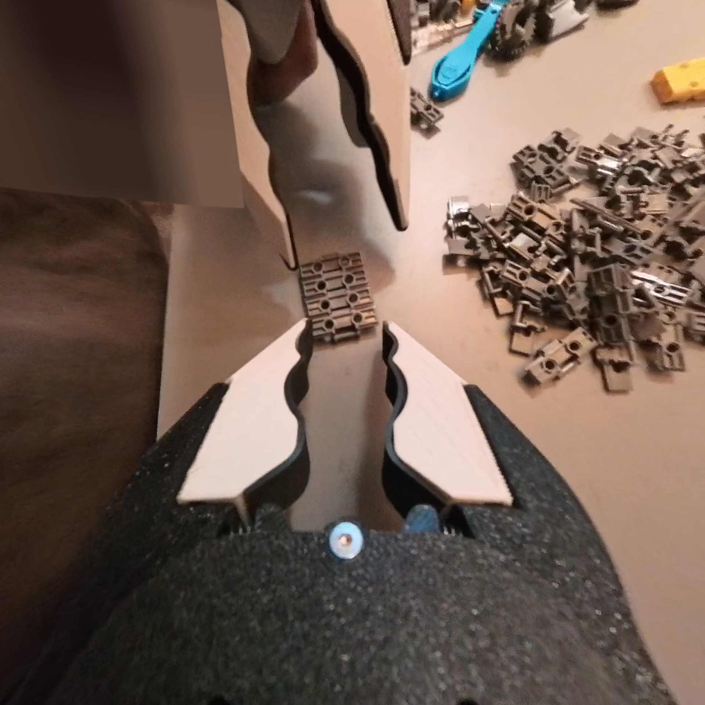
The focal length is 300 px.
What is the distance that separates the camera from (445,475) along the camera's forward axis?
2.65 inches

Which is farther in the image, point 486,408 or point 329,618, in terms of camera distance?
point 486,408

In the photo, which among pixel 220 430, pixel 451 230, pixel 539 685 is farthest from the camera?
pixel 451 230

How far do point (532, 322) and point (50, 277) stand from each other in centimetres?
25.0

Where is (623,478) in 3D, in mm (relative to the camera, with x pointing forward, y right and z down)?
(140, 128, 60)

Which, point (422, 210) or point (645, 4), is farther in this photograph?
point (645, 4)

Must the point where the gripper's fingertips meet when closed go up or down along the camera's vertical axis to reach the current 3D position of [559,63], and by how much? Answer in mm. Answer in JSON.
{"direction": "up", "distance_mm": 185}

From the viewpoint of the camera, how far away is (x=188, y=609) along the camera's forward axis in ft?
0.144

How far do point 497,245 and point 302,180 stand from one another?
0.431 feet

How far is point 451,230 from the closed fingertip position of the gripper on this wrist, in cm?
8.6

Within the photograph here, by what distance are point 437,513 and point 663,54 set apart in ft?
1.085

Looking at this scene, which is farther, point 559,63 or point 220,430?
point 559,63

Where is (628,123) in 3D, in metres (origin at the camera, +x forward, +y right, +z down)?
(0.188, 0.175, -0.146)

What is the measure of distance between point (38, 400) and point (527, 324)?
0.792 ft

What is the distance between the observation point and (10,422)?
0.129 meters

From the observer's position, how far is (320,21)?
0.118 metres

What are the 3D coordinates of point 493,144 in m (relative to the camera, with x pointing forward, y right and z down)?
(0.193, 0.092, -0.136)

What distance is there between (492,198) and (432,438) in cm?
17.2

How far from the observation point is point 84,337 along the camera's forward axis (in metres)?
0.158

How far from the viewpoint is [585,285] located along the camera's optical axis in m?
0.155

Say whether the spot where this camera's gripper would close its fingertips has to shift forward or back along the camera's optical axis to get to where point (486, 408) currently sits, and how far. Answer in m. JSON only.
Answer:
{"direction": "back", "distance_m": 0.067}

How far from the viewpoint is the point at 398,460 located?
0.071 meters

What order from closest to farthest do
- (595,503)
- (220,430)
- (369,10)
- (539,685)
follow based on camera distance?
(539,685), (220,430), (369,10), (595,503)

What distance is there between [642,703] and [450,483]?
0.117 ft

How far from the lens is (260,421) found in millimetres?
81

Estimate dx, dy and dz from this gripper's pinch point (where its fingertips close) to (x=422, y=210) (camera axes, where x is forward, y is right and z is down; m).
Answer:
(0.032, 0.044, -0.074)

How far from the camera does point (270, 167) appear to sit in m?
0.128
